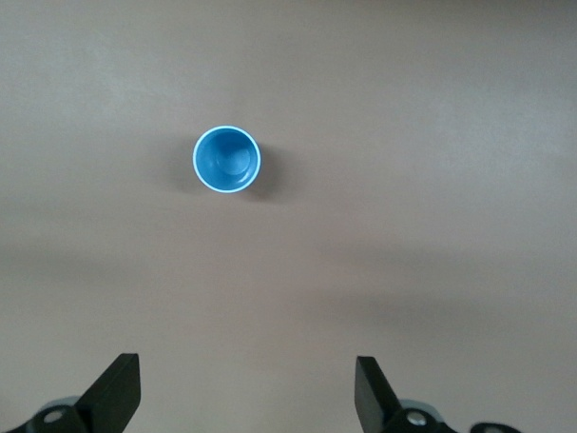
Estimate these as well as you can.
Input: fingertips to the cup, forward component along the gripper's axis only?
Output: 38.7 cm forward.
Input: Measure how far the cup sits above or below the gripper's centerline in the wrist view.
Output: 12.5 cm up relative to the gripper axis.
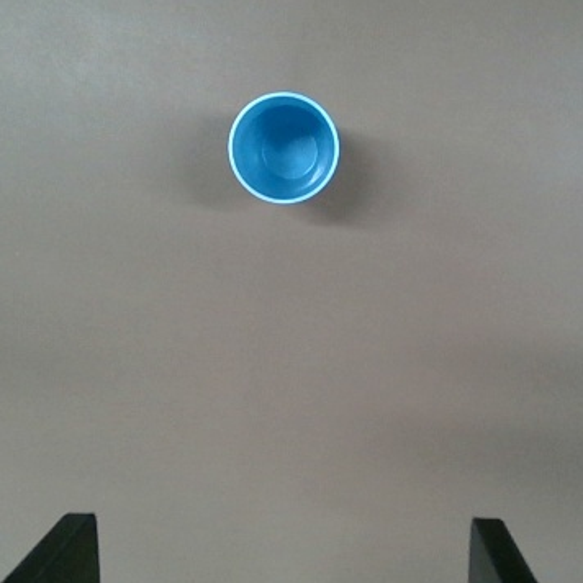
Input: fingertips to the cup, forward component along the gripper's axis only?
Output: 40.4 cm forward.
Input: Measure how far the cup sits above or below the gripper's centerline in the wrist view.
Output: 15.7 cm up relative to the gripper axis.
